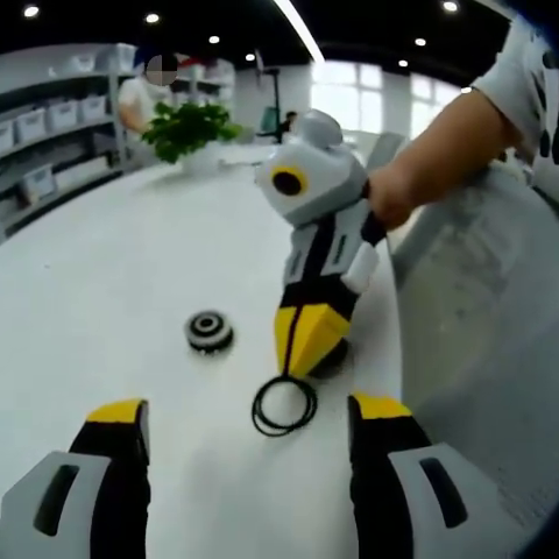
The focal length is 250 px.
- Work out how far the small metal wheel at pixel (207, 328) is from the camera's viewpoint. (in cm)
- The small metal wheel at pixel (207, 328) sits about 21.1 cm away.
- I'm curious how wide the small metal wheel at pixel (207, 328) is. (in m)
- roughly 0.038 m
